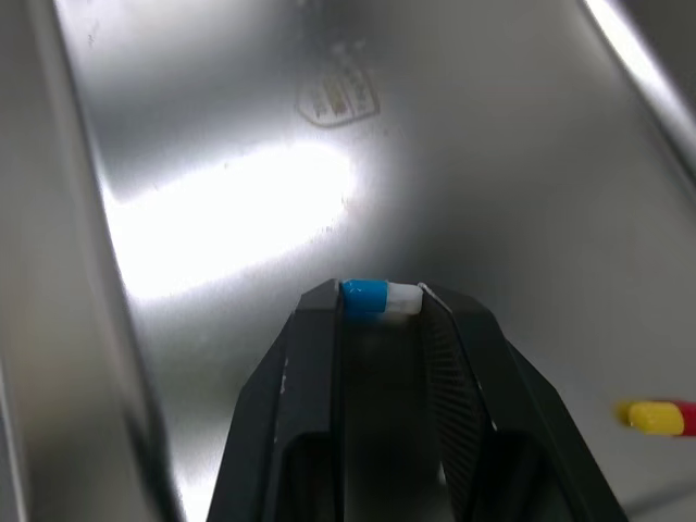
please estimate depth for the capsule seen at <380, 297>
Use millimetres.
93 mm
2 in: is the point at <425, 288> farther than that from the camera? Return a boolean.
True
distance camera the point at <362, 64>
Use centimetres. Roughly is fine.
13 cm
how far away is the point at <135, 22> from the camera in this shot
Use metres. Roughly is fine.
0.13 m
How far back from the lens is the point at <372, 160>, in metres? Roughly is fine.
0.12 m
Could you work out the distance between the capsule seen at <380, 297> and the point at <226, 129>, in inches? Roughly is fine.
3 in
